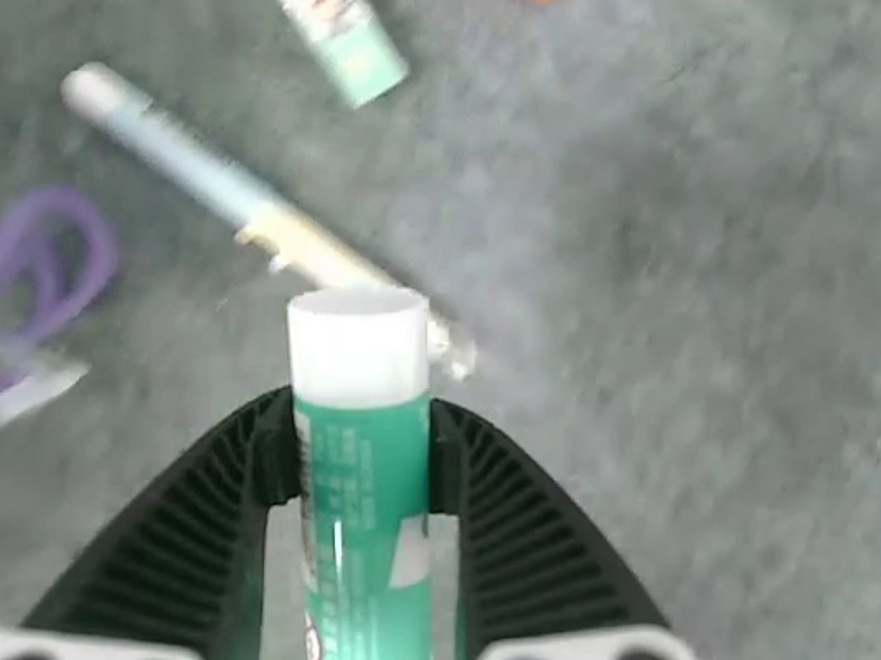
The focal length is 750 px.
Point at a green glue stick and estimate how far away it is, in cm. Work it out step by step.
Location: (358, 446)
Edge pixels: (302, 490), (427, 487)
Span in the image = sqrt((427 - 302)^2 + (490 - 487)^2) = 125 px
Physical span ≈ 2.0 cm
Distance = focal length * physical span / span in the image = 750 * 2.0 / 125 = 12.0 cm
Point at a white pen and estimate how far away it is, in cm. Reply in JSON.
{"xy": [223, 197], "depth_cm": 22.3}
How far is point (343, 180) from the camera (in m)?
0.229
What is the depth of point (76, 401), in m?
0.245
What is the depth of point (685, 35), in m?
0.220
